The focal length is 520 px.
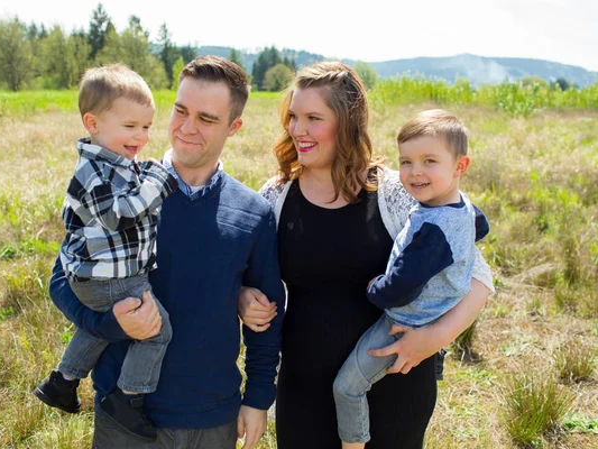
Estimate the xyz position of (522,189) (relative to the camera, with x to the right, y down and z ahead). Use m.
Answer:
(3.33, -0.53, 7.77)

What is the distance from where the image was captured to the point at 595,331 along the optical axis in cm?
435

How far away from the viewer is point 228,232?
6.17ft

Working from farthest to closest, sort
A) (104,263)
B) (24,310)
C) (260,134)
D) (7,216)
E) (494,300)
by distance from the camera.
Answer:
(260,134) → (7,216) → (494,300) → (24,310) → (104,263)

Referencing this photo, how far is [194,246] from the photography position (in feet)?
6.05

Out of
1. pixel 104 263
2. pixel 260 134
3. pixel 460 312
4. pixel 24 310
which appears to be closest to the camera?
pixel 104 263

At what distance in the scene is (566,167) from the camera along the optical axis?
872 centimetres

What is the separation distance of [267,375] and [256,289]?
1.15ft

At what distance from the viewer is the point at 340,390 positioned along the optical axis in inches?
79.9

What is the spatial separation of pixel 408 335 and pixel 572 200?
20.3 ft

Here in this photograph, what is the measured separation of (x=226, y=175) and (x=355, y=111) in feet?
2.05

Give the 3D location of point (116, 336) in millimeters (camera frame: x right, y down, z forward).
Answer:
(-624, 381, 1756)

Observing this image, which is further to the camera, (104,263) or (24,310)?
(24,310)

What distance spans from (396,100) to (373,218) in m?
17.8

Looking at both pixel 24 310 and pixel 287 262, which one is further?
pixel 24 310

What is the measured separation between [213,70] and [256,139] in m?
9.99

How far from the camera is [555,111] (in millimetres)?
19347

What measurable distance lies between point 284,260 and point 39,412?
1.93m

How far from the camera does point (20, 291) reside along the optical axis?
4325 millimetres

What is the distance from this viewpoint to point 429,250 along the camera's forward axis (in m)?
1.83

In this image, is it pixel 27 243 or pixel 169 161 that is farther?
pixel 27 243

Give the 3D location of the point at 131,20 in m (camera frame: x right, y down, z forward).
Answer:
(-18.56, -22.60, 57.11)

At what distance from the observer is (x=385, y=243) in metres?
2.13
